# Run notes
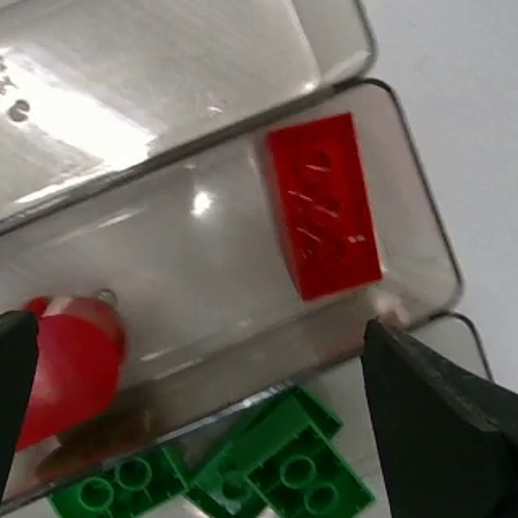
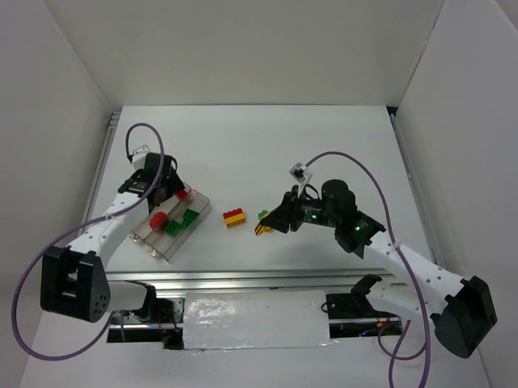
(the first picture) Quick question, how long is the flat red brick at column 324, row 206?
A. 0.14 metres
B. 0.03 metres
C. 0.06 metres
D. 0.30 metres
C
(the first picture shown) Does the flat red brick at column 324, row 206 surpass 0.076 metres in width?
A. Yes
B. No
B
